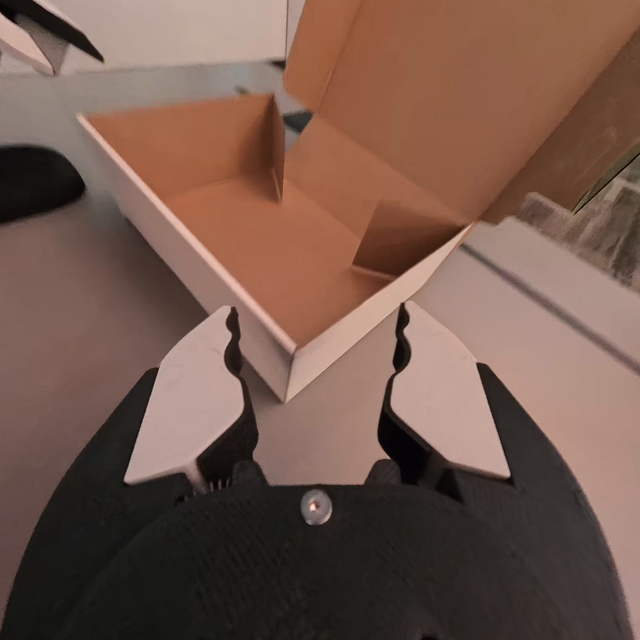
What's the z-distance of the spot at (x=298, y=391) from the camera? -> It's roughly 246 mm from the lens.
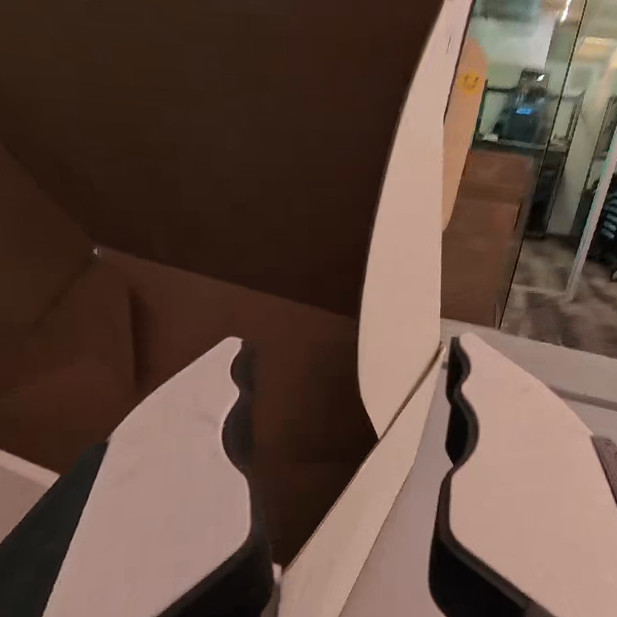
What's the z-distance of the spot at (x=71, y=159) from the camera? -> It's roughly 342 mm from the lens.
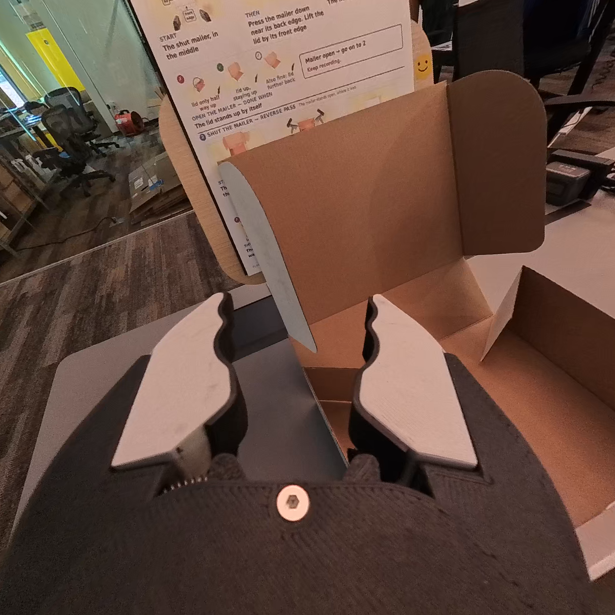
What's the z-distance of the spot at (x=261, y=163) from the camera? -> It's roughly 317 mm from the lens.
